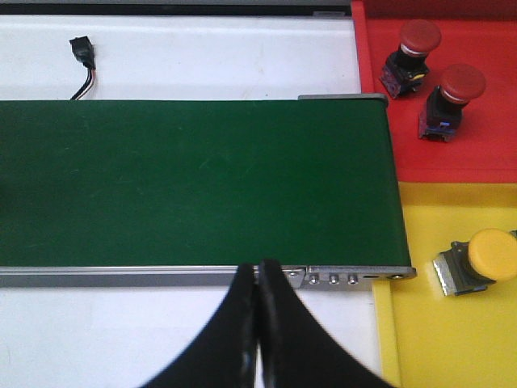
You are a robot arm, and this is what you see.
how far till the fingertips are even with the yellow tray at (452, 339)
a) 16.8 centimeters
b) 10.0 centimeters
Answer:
a) 16.8 centimeters
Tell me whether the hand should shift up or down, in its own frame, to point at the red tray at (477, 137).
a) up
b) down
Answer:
b) down
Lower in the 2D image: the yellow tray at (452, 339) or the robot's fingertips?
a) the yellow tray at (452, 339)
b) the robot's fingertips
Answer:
a) the yellow tray at (452, 339)
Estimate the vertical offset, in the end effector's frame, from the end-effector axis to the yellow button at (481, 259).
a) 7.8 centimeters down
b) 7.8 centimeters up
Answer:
a) 7.8 centimeters down
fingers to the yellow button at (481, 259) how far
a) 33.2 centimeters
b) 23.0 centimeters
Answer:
b) 23.0 centimeters
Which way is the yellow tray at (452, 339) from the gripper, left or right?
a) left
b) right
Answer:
b) right
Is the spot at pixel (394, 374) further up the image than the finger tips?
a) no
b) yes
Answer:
a) no
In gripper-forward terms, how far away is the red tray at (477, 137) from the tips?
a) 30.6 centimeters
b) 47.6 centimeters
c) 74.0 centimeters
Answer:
a) 30.6 centimeters
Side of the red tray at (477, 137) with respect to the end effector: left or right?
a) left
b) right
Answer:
b) right
